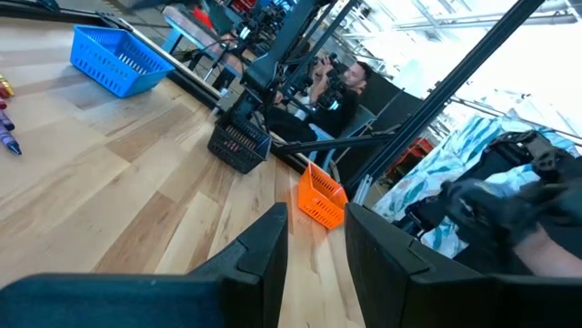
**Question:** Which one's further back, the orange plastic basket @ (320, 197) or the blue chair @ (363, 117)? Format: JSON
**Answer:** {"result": "blue chair"}

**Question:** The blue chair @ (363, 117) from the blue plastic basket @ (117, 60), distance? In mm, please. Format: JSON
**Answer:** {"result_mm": 1895}

